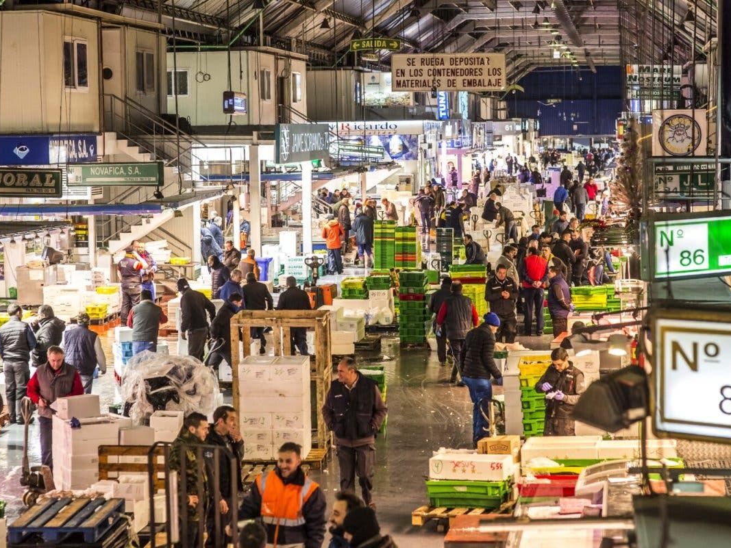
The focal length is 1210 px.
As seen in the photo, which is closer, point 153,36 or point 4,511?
point 4,511

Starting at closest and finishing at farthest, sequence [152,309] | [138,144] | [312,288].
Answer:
[152,309] < [312,288] < [138,144]

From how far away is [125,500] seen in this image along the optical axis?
8.83 m

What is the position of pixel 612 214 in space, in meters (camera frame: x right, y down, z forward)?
(5.64, -1.35, 27.51)

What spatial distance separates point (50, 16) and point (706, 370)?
20592mm

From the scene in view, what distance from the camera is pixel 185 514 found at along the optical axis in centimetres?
644

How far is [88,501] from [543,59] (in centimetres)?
6596

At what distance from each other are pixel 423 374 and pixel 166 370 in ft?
18.3

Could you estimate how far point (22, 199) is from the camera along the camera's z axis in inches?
965

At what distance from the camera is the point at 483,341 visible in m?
12.5

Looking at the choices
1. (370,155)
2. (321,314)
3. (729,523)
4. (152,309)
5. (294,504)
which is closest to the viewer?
(729,523)

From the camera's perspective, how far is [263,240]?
29243 mm

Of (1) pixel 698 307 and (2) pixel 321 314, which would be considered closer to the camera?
(1) pixel 698 307

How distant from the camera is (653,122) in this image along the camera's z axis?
728 inches

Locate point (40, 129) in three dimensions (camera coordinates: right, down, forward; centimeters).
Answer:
(-623, -277, 2333)

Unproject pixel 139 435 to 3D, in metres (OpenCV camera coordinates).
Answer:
(-1.93, 1.38, 10.39)

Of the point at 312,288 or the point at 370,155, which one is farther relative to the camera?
the point at 370,155

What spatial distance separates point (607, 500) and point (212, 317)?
9028mm

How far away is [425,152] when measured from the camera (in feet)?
130

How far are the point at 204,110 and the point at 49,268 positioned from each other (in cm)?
1156

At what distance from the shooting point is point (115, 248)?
24.1 metres

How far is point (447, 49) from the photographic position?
5220cm

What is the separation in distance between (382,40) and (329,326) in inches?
484
